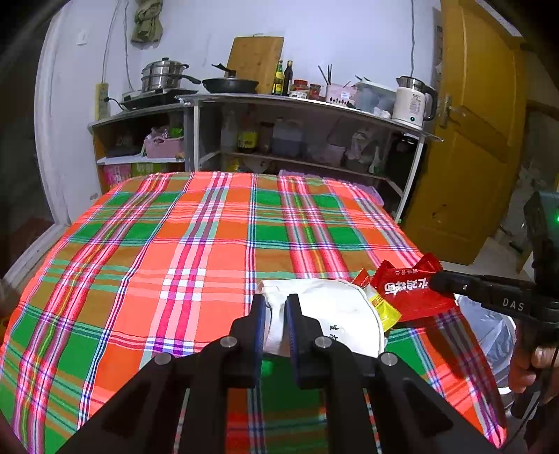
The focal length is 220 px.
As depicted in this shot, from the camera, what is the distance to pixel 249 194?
0.372 metres

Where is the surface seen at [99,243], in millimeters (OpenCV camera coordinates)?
(-251, -1, 227)

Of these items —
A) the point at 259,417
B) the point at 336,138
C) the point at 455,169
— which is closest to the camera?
the point at 259,417

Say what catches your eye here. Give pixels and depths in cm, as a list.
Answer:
- checked tablecloth [210,244]: 25.1 cm

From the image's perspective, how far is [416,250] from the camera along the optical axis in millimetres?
299

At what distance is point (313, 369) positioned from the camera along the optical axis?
0.066m

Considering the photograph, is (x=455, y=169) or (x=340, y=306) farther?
(x=455, y=169)

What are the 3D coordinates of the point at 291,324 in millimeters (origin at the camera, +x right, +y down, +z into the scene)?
(6, 37, 94)

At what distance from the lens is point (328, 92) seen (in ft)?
2.629

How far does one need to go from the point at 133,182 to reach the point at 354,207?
0.472 metres

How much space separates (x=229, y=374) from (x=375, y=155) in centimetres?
123.7

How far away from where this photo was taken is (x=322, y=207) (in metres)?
0.371

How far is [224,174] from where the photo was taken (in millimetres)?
431

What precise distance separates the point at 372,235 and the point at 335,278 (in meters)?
0.127

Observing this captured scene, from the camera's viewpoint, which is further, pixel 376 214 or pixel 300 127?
pixel 300 127

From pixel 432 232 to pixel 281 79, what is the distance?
1.250 metres

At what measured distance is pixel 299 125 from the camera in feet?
3.353

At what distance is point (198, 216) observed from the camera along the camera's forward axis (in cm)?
30.1
